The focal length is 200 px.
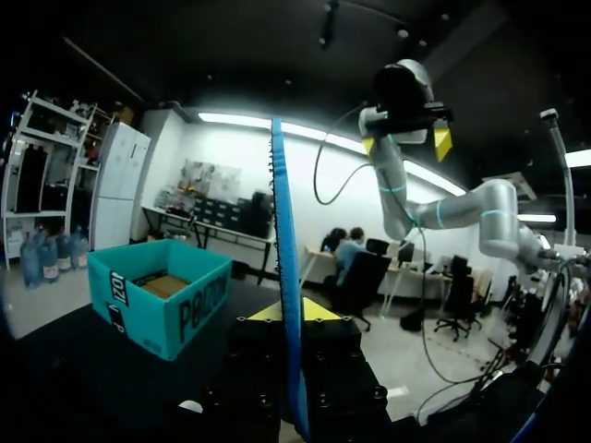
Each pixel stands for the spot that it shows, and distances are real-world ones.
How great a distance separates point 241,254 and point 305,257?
1066 millimetres

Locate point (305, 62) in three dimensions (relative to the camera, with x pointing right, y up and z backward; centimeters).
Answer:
(12.9, 232.4, -203.4)

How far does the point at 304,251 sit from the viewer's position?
3.183 meters

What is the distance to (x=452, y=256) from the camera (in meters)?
3.250

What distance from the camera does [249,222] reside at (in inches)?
108.45

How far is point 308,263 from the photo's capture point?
3.196 m

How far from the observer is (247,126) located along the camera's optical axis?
316.6cm

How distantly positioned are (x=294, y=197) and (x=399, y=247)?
1984 millimetres

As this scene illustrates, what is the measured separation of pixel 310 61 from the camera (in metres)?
1.992

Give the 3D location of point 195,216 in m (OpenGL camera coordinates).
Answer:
(-1.502, 0.149, -2.636)

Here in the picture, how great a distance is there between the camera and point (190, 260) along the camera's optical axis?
65.3 centimetres

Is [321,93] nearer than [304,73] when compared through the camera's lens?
No

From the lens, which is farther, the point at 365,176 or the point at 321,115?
the point at 365,176

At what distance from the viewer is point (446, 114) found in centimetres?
17.1

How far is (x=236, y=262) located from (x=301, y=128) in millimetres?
2365

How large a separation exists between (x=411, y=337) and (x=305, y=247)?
215.2cm

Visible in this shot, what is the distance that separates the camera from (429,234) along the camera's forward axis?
3.251m

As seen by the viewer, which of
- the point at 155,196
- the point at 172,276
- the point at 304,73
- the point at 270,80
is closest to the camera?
the point at 172,276

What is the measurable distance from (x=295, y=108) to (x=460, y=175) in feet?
11.712

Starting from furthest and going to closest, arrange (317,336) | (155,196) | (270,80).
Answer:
1. (155,196)
2. (270,80)
3. (317,336)

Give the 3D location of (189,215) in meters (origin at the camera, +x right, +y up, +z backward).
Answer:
(-1.706, 0.176, -2.802)

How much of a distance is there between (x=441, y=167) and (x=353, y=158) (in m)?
1.849

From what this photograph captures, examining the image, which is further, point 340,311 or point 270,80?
point 270,80
